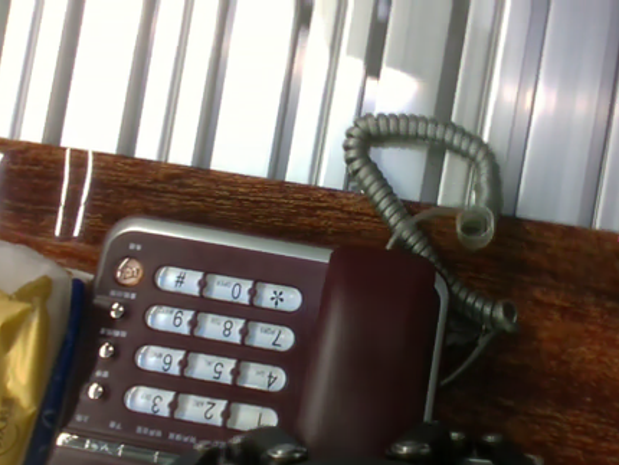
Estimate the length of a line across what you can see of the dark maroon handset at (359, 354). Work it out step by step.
True size ≈ 5.5 cm
Edges: (313, 346), (433, 369)
Apparent size = √((433 − 313)² + (369 − 346)²) = 122 px
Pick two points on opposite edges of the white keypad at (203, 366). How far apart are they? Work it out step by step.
True size ≈ 2.0 cm
Edges: (187, 364), (231, 371)
Apparent size = √((231 − 187)² + (371 − 364)²) = 45 px
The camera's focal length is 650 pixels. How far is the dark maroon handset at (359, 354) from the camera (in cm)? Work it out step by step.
Depth = focal length × true size ÷ apparent size = 650 × 5.5 ÷ 122 = 29.3 cm
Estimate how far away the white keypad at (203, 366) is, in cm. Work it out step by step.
Depth = focal length × true size ÷ apparent size = 650 × 2.0 ÷ 45 = 28.9 cm
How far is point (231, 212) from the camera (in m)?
0.33
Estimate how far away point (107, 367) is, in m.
0.29
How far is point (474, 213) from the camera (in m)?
0.31
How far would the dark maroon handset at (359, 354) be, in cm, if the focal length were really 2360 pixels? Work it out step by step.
Depth = focal length × true size ÷ apparent size = 2360 × 5.5 ÷ 122 = 106.4 cm
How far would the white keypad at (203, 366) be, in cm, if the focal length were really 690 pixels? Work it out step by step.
Depth = focal length × true size ÷ apparent size = 690 × 2.0 ÷ 45 = 30.7 cm
